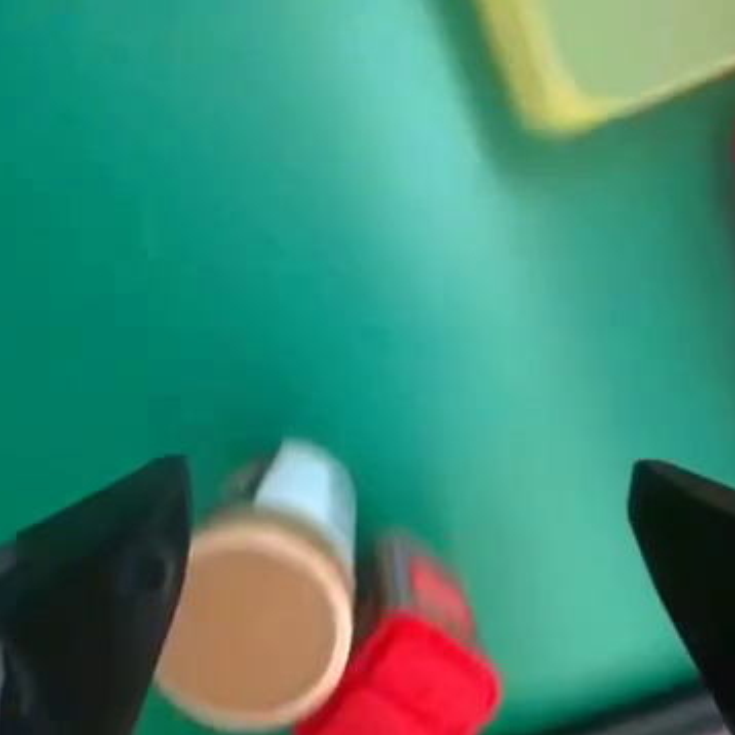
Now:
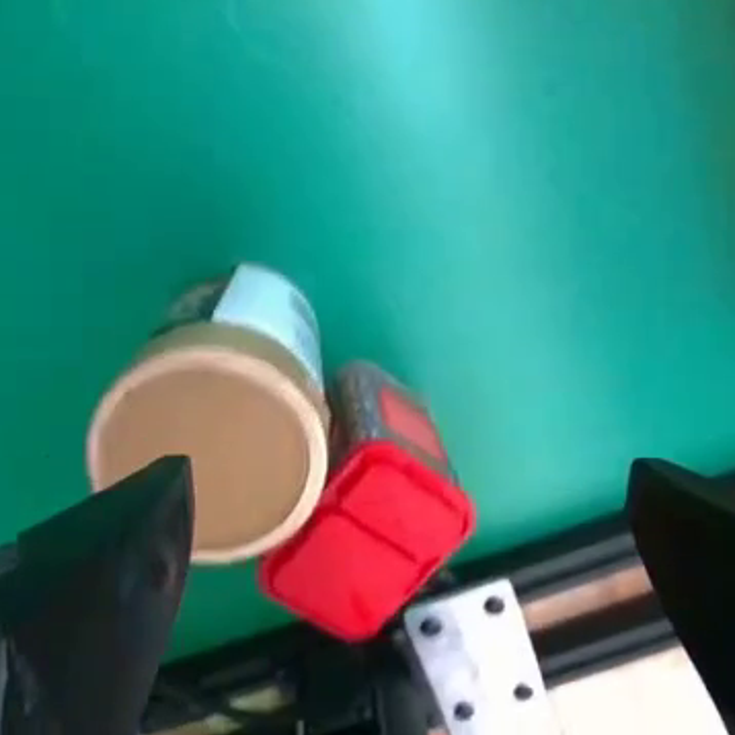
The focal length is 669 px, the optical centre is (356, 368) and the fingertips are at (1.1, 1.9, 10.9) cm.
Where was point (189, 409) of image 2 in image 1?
[234, 586]
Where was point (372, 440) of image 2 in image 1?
[401, 610]
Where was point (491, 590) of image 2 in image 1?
out of view
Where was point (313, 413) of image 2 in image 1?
[340, 589]
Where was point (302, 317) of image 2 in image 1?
[340, 492]
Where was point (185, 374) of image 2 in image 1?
[231, 554]
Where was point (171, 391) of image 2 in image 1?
[219, 569]
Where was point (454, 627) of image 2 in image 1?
out of view
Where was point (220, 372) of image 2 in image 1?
[260, 552]
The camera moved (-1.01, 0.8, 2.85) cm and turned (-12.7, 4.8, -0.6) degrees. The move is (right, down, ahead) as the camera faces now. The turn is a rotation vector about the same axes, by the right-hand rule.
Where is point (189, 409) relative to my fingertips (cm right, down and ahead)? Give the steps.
Same point in image 1: (234, 586)
Lens distortion: small, but the parallax is too slight for a reliable depth
Estimated depth ≈ 15.7 cm
Right of the camera = (x - centre x) * depth / focal length = (189 - 356) * 15.7 / 669 = -3.9 cm
Down from the camera = (y - centre y) * depth / focal length = (409 - 368) * 15.7 / 669 = 1.0 cm
From the fingertips = (right, down, depth) - fingertips = (-3.9, 1.0, 15.7) - (1.1, 1.9, 10.9) = (-5.0, -0.9, 4.8) cm
Between the fingers? no
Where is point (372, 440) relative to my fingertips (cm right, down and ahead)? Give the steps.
Same point in image 1: (401, 610)
Lens distortion: small
Corrected for the turn = (401, 610) rotated by (12.7, -4.8, 0.6) degrees = (342, 452)
Shift in x = 342 - 372 = -30 px
Pixels from centre = 342 - 356 = -14 px
Depth = (focal length * move right - pixels from centre * move ahead) / shift = (669 * (-1.01) - (-14) * 2.85) / (-30) = (-675.69 - (-39.9)) / (-30) = -635.79 / (-30) = 21.2 cm
Right of the camera = (x - centre x) * depth / focal length = (372 - 356) * 21.2 / 669 = 0.5 cm
Down from the camera = (y - centre y) * depth / focal length = (440 - 368) * 21.2 / 669 = 2.3 cm
From the fingertips = (right, down, depth) - fingertips = (0.5, 2.3, 21.2) - (1.1, 1.9, 10.9) = (-0.6, 0.4, 10.3) cm
Between the fingers? no
